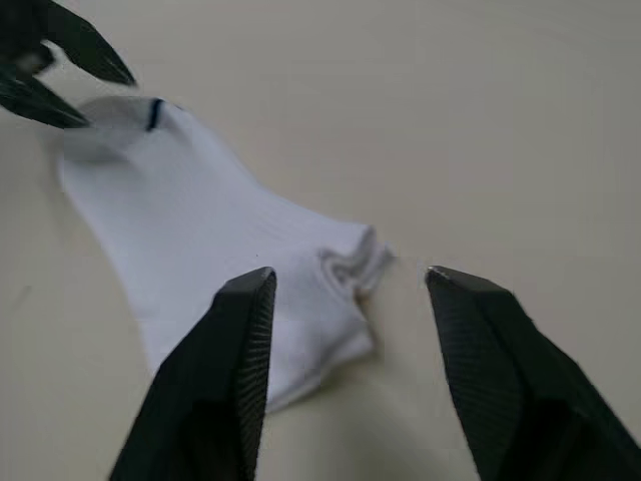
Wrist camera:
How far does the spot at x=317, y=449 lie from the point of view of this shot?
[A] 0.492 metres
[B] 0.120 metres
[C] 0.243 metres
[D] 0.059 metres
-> [B]
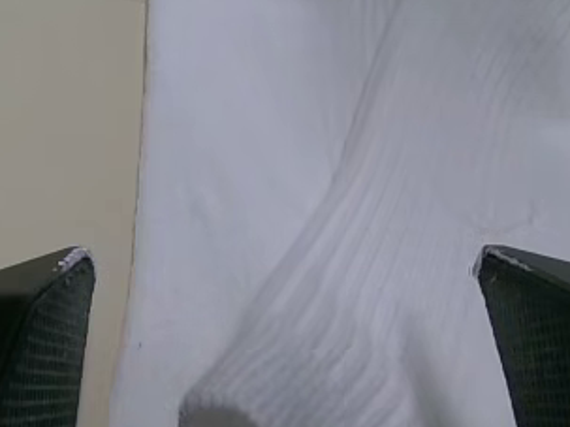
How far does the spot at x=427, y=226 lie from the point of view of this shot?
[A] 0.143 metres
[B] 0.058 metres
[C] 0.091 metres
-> [A]
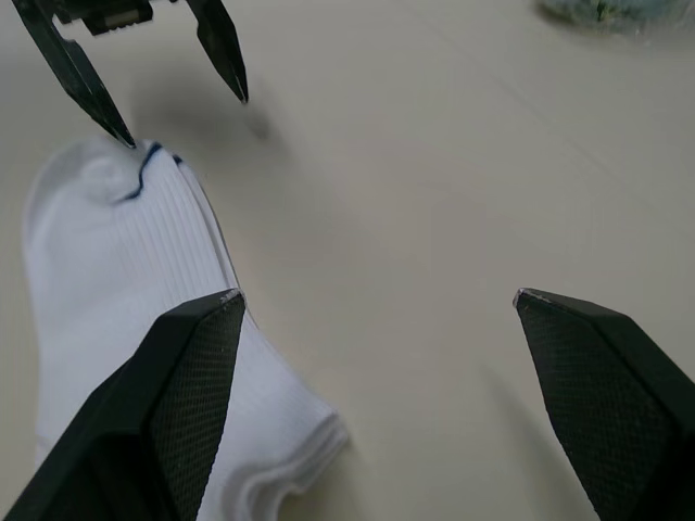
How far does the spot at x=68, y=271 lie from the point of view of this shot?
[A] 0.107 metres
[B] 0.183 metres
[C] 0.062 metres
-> [B]
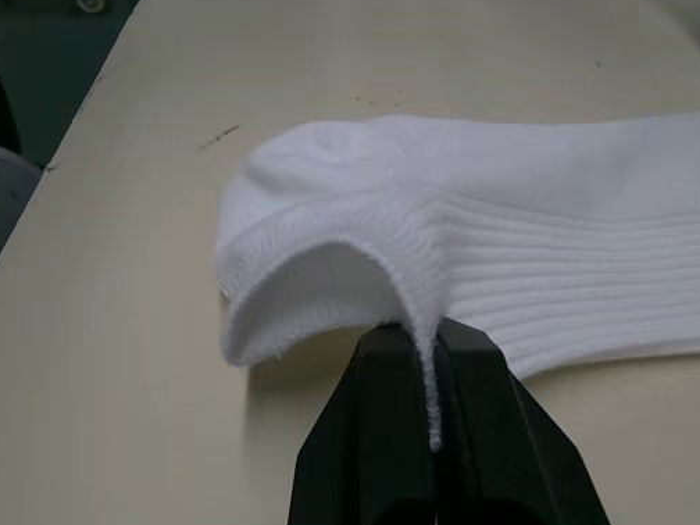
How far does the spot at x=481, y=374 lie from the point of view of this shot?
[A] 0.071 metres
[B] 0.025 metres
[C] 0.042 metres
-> [A]
